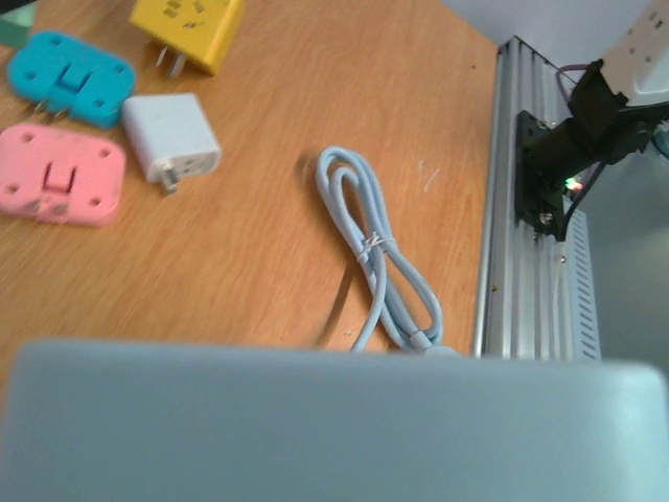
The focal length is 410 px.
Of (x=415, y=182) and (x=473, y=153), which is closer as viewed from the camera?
(x=415, y=182)

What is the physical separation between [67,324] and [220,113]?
0.19 m

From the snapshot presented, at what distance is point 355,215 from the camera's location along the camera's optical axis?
34.9 centimetres

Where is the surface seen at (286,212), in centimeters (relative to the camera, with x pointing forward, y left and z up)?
(31.8, 3.4, 2.7)

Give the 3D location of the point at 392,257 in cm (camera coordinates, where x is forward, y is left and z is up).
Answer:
(33.4, -5.0, -0.8)

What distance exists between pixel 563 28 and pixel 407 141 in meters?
0.46

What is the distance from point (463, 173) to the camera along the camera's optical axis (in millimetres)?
452

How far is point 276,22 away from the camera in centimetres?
41.4

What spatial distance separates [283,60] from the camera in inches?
15.50

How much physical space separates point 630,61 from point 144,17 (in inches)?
16.61

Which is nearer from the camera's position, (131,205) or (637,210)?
(131,205)

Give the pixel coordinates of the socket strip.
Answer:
[335,417]

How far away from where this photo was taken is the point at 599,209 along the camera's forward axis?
0.55 metres

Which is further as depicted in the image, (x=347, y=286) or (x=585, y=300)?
(x=585, y=300)

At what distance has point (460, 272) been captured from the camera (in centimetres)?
38.0

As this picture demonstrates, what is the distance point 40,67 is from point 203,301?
7.17 inches

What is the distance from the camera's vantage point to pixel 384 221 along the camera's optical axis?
34.1 cm

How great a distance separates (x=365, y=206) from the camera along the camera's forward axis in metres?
0.34
